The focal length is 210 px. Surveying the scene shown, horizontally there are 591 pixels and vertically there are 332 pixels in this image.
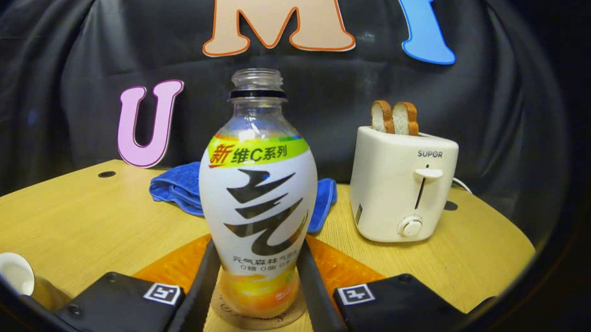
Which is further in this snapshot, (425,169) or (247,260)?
(425,169)

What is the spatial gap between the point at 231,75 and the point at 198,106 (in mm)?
142

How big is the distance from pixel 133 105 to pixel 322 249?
75.2cm

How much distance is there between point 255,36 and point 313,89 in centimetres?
20.8

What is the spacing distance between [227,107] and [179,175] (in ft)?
0.793

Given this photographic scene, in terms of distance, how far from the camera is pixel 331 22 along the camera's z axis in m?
0.379

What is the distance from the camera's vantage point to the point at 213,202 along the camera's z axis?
3.44 inches

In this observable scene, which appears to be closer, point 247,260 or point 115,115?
point 247,260

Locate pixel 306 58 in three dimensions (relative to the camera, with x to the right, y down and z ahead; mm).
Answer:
(36, -284, 427)

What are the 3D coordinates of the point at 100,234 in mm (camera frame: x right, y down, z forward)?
(-285, 132, 189)

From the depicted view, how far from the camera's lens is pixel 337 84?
1.485ft

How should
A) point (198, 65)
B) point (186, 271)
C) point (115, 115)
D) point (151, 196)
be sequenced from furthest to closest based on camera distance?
point (115, 115)
point (198, 65)
point (151, 196)
point (186, 271)

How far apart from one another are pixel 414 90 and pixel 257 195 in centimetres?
53.8

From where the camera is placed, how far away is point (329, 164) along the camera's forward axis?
0.530m

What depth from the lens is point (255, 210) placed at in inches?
3.36

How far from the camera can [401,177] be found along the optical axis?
0.796 ft

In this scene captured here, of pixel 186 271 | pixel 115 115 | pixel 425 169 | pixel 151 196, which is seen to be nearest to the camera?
pixel 186 271

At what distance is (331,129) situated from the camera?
1.636 feet

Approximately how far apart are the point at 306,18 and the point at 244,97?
0.462m

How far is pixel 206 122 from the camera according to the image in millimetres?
526

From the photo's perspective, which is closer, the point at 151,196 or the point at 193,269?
the point at 193,269

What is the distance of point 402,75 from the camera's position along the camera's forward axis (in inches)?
17.00

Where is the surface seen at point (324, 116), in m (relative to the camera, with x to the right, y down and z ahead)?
(0.075, -0.136, 0.488)
